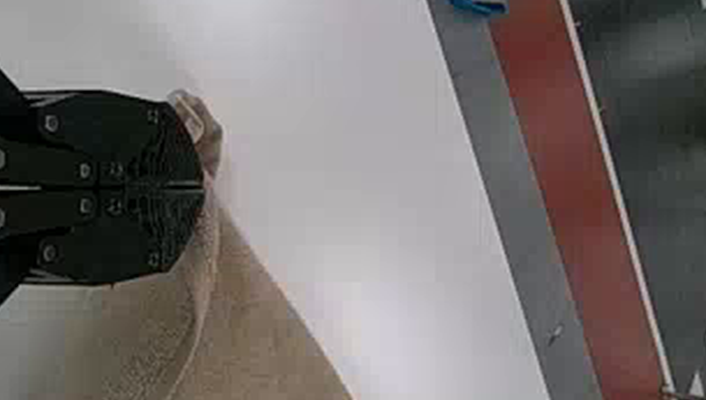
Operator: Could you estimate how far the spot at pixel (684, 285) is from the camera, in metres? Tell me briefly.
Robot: Somewhere near 3.63 m.
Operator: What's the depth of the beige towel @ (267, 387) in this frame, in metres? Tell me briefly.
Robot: Somewhere near 0.34 m.
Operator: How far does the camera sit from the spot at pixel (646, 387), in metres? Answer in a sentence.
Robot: Its depth is about 2.90 m.
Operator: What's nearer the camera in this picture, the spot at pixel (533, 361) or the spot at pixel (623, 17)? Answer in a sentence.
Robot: The spot at pixel (533, 361) is nearer.
